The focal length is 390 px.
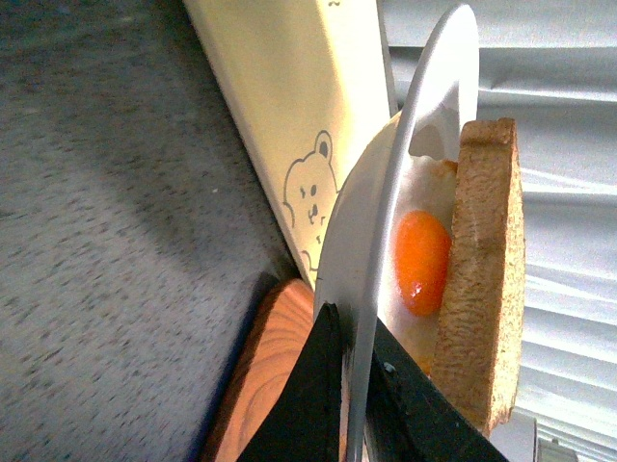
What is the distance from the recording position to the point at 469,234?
0.137 m

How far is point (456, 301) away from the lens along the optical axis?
0.130m

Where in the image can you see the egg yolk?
(421, 261)

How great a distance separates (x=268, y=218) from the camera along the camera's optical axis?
0.790 feet

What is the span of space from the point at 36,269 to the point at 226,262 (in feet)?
0.323

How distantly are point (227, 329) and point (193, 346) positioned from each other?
26 millimetres

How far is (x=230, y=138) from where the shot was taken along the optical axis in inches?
7.85

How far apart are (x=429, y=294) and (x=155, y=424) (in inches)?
5.28

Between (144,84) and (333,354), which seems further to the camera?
(144,84)

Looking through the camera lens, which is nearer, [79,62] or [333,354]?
[333,354]

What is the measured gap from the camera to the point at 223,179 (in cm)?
19.8

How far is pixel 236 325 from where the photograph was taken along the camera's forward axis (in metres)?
0.222

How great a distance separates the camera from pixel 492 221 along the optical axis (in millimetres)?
135

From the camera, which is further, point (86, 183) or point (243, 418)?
point (243, 418)

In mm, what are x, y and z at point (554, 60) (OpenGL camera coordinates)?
(258, 185, -399)

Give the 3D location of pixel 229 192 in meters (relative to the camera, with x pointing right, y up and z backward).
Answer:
(-0.041, 0.023, -0.204)

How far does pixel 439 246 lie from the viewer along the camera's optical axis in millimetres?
141

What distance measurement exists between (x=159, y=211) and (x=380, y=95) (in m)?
0.325
